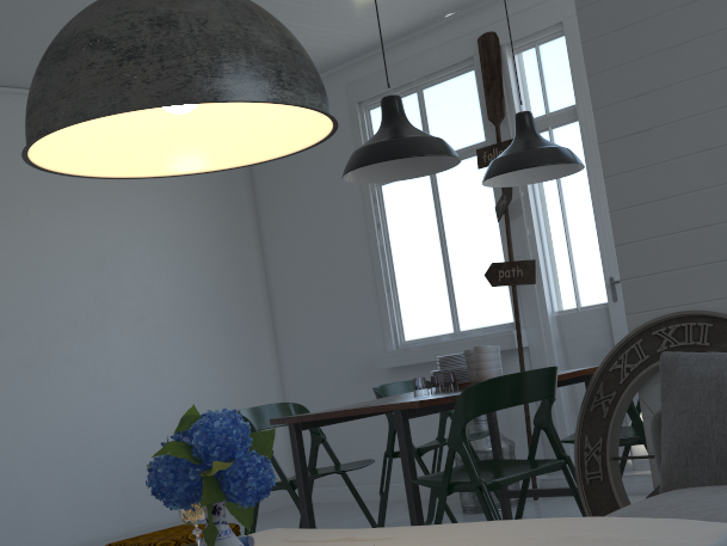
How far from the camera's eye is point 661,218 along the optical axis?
4.28 meters

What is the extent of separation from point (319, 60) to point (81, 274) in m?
2.57

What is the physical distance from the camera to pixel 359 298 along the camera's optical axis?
354 inches

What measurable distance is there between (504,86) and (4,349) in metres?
4.18

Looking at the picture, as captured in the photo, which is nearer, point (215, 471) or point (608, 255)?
point (215, 471)

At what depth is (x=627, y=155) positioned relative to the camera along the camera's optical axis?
4390 mm

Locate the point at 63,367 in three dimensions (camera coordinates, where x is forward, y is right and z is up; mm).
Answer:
(8387, -2298, -731)

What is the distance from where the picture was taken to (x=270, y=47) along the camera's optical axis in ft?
6.39

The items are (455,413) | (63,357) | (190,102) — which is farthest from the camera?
(63,357)

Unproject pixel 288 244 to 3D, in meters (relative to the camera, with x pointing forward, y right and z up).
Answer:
(9.64, -0.67, 0.26)

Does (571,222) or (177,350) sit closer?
(571,222)

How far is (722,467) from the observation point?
337 cm

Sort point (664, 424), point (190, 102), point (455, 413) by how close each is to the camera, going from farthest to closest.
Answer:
1. point (455, 413)
2. point (664, 424)
3. point (190, 102)

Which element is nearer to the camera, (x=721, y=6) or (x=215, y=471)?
(x=215, y=471)

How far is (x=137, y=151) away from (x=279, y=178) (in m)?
7.33

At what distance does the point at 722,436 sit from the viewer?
3390 mm

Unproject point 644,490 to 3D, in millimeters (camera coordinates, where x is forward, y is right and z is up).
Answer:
(6869, 1862, -1444)

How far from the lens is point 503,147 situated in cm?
765

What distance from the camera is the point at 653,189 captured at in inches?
169

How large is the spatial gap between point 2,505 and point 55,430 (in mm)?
669

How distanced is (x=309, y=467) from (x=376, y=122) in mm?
3501

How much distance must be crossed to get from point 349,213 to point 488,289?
5.22 feet

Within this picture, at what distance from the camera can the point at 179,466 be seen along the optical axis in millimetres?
1962
